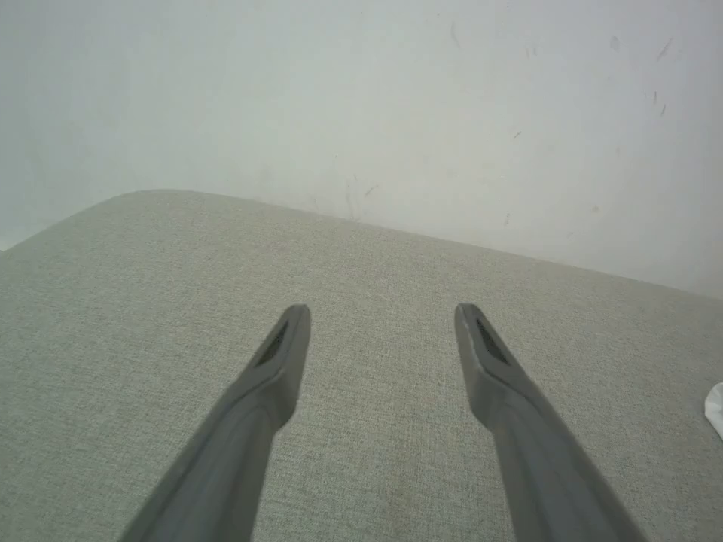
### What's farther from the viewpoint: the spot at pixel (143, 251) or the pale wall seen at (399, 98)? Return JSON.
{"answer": "pale wall seen at (399, 98)"}

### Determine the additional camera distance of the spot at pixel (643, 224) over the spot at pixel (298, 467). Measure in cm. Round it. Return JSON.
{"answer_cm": 33}

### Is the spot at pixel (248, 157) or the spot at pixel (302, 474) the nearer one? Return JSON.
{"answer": "spot at pixel (302, 474)"}

